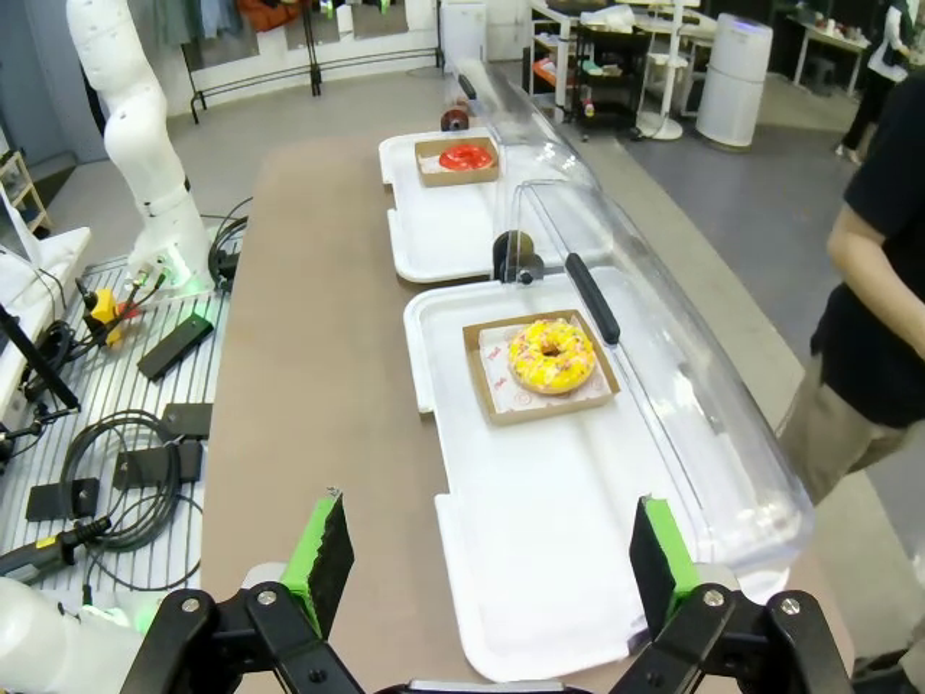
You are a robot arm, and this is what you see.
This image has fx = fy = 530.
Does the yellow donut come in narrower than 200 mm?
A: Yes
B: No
A: Yes

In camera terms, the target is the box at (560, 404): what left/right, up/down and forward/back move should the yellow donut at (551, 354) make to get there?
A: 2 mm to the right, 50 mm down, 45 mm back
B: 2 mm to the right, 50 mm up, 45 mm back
A: 2 mm to the right, 50 mm down, 45 mm back

